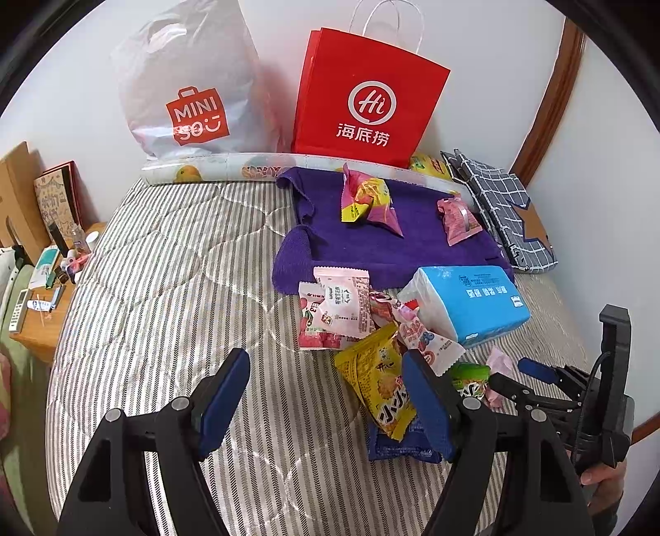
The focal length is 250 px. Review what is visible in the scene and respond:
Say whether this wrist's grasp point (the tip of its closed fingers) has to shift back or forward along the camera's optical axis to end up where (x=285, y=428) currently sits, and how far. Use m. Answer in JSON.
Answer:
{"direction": "forward", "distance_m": 0.045}

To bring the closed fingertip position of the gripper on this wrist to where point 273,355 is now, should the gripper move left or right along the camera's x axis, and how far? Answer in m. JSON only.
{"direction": "left", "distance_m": 0.046}

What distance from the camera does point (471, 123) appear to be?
0.477m

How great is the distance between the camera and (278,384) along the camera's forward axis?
0.199 meters

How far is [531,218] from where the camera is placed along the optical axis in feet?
1.560

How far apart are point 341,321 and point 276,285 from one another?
84 millimetres

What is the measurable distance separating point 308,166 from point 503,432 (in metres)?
0.396

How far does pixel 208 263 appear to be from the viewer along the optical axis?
26.3cm

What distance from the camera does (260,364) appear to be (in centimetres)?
20.8

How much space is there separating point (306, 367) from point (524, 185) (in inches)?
33.52

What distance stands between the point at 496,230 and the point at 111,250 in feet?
2.113

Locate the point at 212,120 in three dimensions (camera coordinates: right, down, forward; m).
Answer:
(-0.170, -0.250, 0.292)

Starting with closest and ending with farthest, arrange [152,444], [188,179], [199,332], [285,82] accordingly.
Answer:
[152,444] → [199,332] → [188,179] → [285,82]

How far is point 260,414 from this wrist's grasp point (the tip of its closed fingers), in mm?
97

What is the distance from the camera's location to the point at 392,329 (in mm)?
180

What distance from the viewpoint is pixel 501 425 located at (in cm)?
6.1

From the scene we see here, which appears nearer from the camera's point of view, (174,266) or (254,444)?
(254,444)

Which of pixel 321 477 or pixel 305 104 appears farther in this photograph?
pixel 305 104

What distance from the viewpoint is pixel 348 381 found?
19.8 centimetres

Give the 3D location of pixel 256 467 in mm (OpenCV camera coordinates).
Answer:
(-52, 137, 151)

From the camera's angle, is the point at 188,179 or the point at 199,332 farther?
the point at 188,179

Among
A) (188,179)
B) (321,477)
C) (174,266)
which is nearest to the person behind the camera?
(321,477)

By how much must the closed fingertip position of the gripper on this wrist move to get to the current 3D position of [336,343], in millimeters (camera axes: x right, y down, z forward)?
(10, 15, 89)

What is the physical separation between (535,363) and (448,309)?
0.146 m

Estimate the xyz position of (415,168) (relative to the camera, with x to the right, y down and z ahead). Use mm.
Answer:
(188, -247, 467)

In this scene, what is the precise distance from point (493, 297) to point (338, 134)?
0.357 metres

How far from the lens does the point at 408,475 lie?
0.541ft
